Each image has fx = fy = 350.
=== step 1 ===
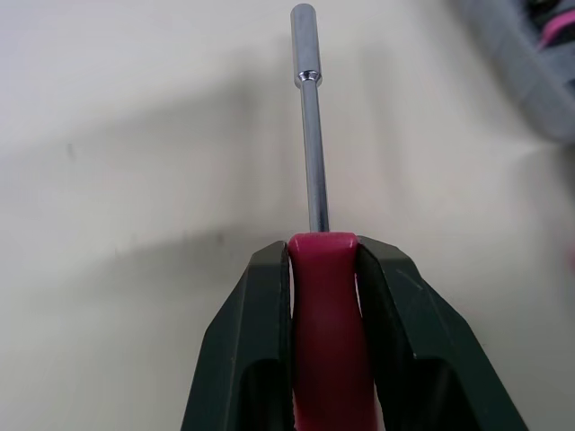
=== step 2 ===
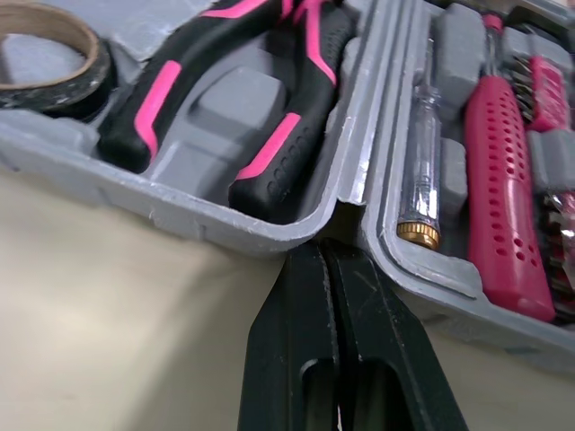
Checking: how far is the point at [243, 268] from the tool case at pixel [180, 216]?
about 2.0 cm
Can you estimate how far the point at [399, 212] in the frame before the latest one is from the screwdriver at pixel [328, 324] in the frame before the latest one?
about 5.9 cm
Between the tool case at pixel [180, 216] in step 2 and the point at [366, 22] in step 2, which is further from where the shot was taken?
the point at [366, 22] in step 2
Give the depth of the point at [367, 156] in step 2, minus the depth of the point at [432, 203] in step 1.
-3.4 cm
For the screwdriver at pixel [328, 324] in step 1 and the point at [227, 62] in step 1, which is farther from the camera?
the point at [227, 62] in step 1
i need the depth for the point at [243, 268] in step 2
about 8.8 cm
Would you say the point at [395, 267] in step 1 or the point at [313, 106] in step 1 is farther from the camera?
the point at [313, 106] in step 1
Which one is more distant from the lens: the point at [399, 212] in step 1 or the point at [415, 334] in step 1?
the point at [399, 212] in step 1
